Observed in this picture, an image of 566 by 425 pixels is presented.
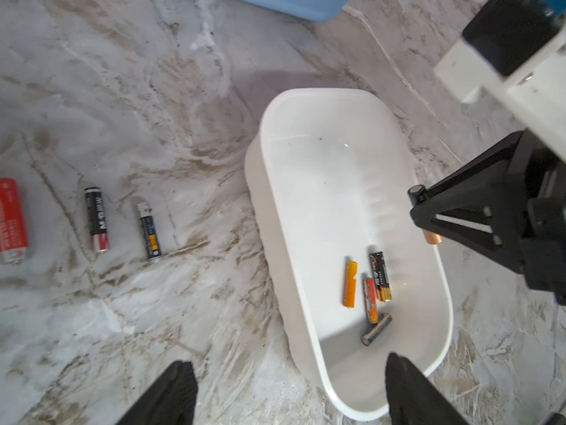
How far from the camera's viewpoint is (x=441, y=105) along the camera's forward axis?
1.518 feet

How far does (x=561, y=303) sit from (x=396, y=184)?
169 millimetres

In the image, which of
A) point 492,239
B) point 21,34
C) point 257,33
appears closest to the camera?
point 492,239

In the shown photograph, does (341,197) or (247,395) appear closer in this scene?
(247,395)

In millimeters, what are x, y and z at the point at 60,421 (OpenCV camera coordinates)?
(-135, 118, 183)

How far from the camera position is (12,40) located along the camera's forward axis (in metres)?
0.20

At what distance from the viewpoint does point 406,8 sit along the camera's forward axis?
463mm

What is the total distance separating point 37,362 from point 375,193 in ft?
1.01

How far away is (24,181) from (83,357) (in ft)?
0.37

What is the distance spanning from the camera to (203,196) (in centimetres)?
24.9

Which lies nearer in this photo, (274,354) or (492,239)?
(492,239)

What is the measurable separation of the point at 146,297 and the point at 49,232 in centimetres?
7.3

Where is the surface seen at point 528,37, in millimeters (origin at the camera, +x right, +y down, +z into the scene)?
(104, -69, 119)

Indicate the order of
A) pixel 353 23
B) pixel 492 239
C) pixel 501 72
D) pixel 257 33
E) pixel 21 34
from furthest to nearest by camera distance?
pixel 353 23 → pixel 257 33 → pixel 21 34 → pixel 492 239 → pixel 501 72

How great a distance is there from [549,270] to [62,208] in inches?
11.42

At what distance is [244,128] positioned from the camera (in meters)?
0.28

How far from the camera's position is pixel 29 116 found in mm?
202

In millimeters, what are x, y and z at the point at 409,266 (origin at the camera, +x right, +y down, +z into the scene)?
(133, 54, 305)

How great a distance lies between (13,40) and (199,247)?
18.4 cm

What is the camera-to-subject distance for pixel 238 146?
10.75 inches

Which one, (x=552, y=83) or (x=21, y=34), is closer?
(x=552, y=83)

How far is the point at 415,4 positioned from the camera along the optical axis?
479 millimetres

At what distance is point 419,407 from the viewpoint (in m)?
0.07
